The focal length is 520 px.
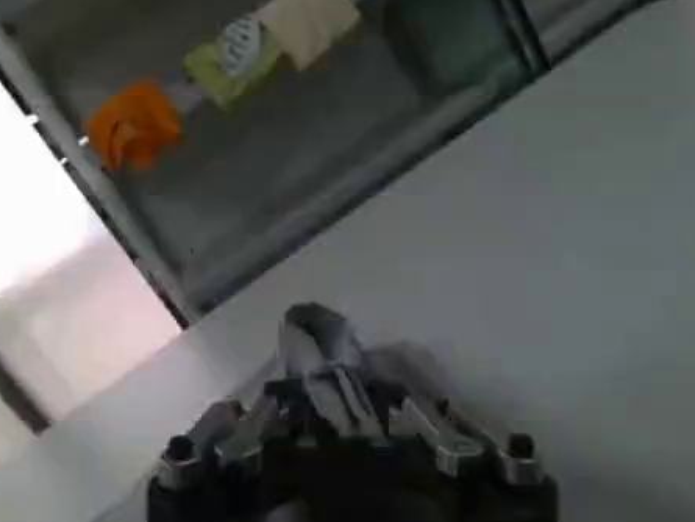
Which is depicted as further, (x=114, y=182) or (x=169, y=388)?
(x=114, y=182)

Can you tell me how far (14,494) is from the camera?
1.542ft

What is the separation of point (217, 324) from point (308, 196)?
753mm

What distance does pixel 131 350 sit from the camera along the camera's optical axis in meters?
1.713

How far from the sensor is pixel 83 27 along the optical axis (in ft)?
4.249

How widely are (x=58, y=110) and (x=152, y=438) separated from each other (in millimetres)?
1258

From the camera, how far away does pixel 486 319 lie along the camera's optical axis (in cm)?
31.3

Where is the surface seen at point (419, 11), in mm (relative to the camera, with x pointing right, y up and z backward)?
(193, 680, -1421)

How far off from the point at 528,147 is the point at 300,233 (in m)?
0.705

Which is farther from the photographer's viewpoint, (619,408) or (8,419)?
(8,419)

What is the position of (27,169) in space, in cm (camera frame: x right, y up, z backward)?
(-100.7, 28.8, -152.4)

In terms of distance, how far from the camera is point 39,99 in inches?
37.59

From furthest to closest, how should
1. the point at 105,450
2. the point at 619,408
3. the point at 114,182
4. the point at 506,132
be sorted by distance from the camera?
the point at 114,182
the point at 506,132
the point at 105,450
the point at 619,408

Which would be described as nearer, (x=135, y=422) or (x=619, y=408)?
(x=619, y=408)

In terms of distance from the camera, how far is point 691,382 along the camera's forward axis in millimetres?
209

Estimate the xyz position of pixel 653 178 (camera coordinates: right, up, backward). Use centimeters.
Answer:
(20.0, 5.4, -35.6)

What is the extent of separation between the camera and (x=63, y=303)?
1627 mm

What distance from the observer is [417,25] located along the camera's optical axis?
147.6 cm

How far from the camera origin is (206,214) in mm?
1488

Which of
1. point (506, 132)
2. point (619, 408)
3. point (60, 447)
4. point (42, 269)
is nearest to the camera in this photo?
point (619, 408)

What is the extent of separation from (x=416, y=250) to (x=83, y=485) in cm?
34.2

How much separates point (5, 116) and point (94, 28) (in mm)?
427

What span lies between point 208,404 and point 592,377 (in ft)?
0.954
